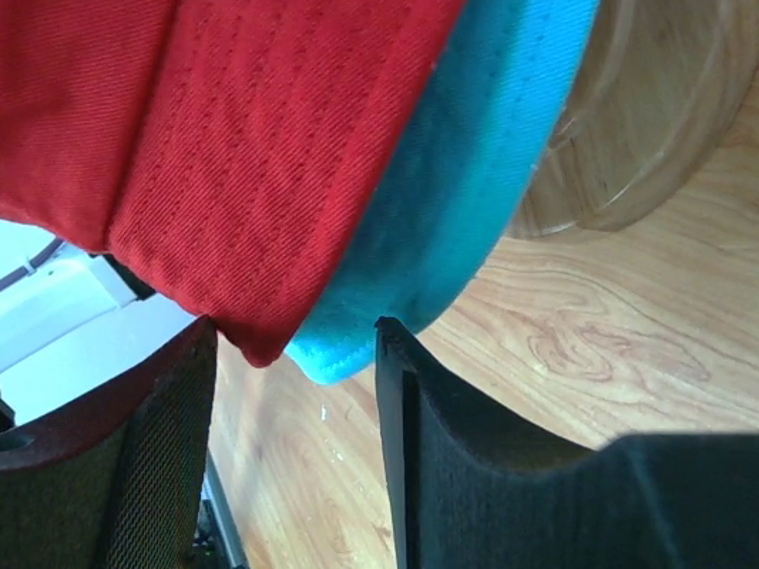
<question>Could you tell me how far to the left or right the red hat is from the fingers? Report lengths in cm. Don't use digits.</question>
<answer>Three centimetres to the left.</answer>
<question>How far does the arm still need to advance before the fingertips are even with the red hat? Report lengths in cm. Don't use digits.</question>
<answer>Two centimetres.</answer>
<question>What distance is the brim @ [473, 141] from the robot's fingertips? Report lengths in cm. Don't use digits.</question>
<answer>Six centimetres.</answer>
